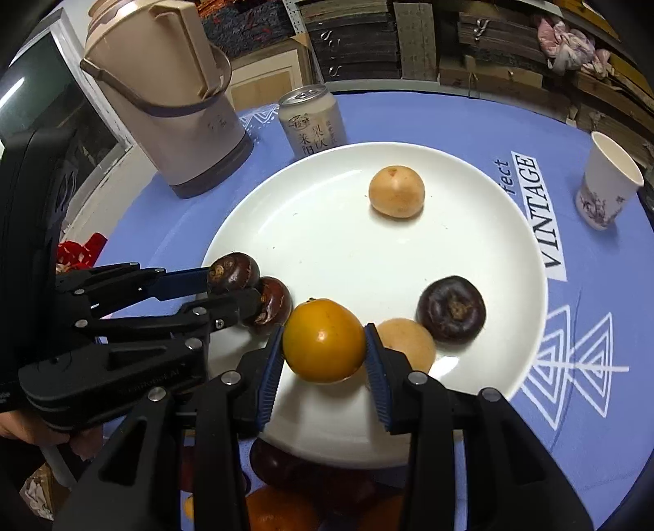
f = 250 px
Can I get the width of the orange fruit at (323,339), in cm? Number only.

3.5

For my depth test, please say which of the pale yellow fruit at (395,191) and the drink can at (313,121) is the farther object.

drink can

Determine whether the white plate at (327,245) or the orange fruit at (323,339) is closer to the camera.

orange fruit

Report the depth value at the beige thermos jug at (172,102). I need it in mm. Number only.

215

